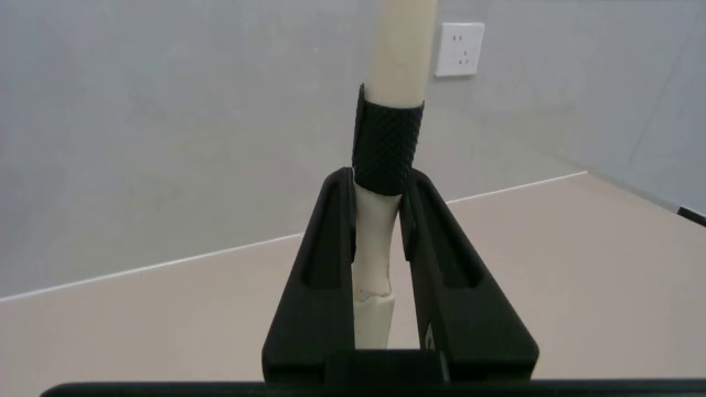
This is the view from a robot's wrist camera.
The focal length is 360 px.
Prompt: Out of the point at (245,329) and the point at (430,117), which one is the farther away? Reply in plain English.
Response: It's the point at (430,117).

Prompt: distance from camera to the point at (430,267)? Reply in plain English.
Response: That's 3.2 inches.

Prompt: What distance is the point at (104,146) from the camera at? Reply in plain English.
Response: About 15.0 inches.

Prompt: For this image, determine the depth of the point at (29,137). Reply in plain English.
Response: The camera is 13.9 inches from the point at (29,137).

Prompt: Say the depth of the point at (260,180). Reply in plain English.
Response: Estimated at 18.4 inches.

